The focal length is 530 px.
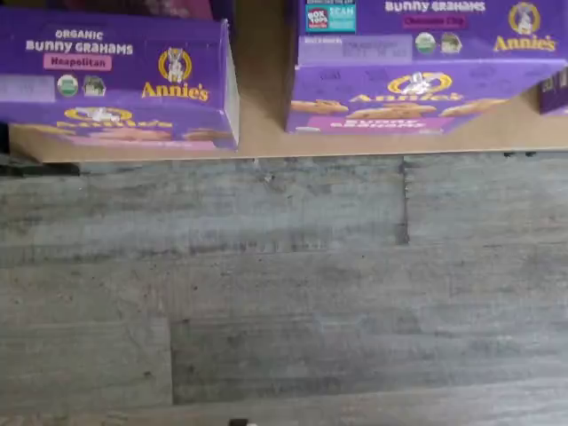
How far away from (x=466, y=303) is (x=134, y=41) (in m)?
0.411

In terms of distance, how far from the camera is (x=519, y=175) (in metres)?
0.543

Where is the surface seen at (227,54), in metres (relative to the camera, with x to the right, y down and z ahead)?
(-0.033, -0.086, 0.274)

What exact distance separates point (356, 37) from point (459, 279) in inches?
13.35

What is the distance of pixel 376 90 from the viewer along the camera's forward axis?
0.306 m

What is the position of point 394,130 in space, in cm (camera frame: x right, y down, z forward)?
(8.3, -7.5, 43.3)

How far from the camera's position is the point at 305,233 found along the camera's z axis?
0.532 m

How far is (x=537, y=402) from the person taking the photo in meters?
0.538

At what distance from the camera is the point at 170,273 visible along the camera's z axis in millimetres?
526

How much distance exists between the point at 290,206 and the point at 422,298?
160mm

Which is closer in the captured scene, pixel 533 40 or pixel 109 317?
pixel 533 40

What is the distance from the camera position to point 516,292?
54.0 cm

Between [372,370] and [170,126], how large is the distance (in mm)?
330

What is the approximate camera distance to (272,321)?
0.528m

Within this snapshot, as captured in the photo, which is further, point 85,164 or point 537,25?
point 85,164

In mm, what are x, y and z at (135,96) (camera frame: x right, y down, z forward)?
(-75, -60, 257)

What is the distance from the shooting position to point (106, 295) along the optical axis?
1.717 ft

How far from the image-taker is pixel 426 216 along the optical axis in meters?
0.537

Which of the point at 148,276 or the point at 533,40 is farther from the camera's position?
the point at 148,276

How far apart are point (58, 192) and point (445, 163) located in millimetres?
384

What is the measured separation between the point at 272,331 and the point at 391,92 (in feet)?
0.963
